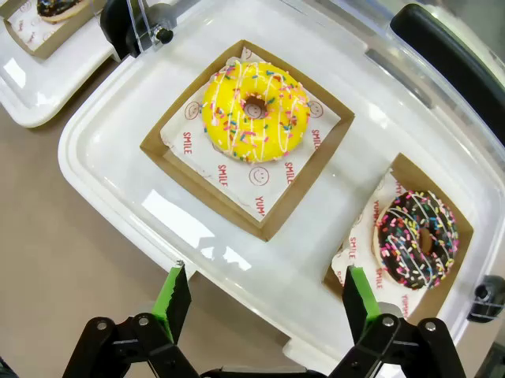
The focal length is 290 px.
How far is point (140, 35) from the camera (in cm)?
20.8
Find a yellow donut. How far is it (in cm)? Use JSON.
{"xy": [249, 139], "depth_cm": 22.8}
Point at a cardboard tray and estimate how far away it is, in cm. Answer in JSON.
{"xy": [263, 228], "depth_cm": 23.8}
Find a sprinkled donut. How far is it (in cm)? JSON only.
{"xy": [416, 242], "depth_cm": 22.4}
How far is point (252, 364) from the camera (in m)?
0.236
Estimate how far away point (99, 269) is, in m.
0.233
